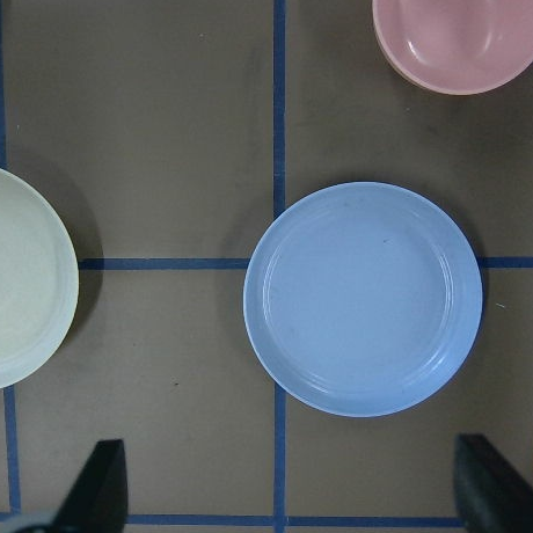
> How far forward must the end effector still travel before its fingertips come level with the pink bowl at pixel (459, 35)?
It's 12.7 in.
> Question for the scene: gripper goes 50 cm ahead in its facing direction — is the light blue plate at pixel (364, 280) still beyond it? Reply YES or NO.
NO.
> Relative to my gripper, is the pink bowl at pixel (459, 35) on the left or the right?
That's right.
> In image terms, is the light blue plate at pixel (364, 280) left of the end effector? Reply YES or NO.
NO.
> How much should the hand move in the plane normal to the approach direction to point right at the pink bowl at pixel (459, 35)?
You'd move 6.6 in right and 8.3 in up.
